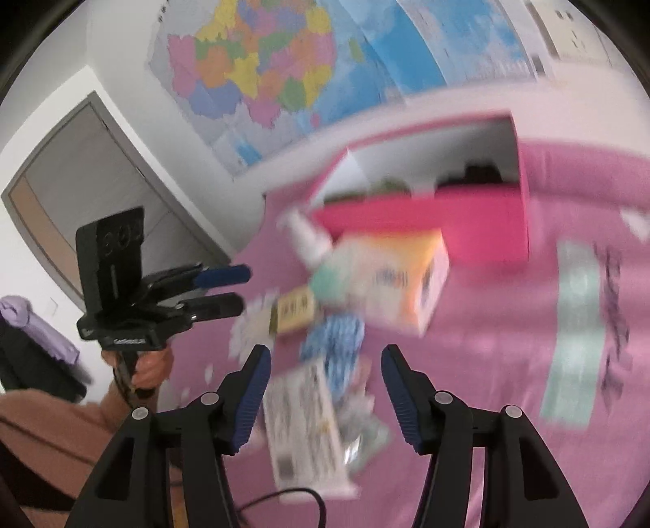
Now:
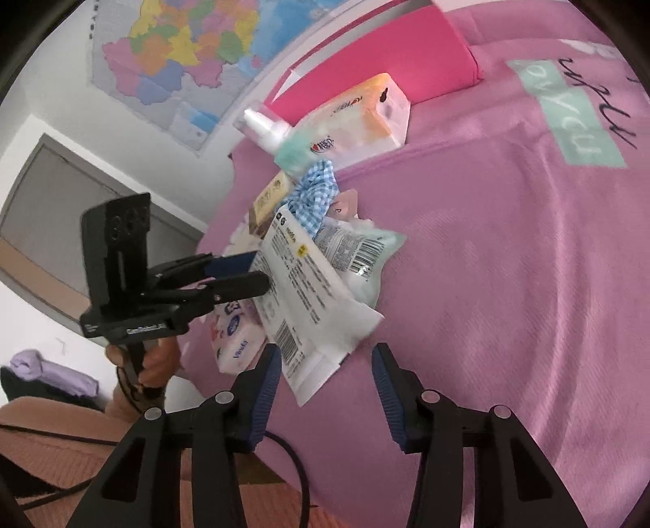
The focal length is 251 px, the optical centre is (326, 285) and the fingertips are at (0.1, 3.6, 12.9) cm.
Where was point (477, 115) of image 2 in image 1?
[497, 333]
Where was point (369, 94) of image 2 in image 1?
[413, 277]
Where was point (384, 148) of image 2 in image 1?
[408, 328]
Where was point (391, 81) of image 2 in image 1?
[440, 243]
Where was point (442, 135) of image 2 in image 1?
[460, 339]
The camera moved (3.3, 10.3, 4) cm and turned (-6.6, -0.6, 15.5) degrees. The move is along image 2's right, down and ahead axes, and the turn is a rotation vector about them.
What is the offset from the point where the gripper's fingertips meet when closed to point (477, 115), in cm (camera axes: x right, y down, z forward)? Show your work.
Match in image 1: (497, 333)
Lens distortion: too large to triangulate
Depth ≈ 12.3 cm
Right of the camera ≈ 10.8 cm
Down from the camera ≈ -12.2 cm
From the fingertips = (right, down, depth) − fingertips = (10.8, -12.2, 12.3) − (0.1, 3.6, 12.9) = (10.7, -15.8, -0.6) cm
If I closed now, would that point be between the fingertips? no
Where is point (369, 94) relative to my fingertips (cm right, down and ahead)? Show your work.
Match in image 1: (413, 277)
Lens distortion: too large to triangulate
Depth ≈ 15.5 cm
Right of the camera ≈ 3.4 cm
Down from the camera ≈ -15.3 cm
From the fingertips = (right, down, depth) − fingertips = (3.4, -15.3, 15.5) − (0.1, 3.6, 12.9) = (3.3, -18.9, 2.6) cm
If I closed now, would that point be between the fingertips? no
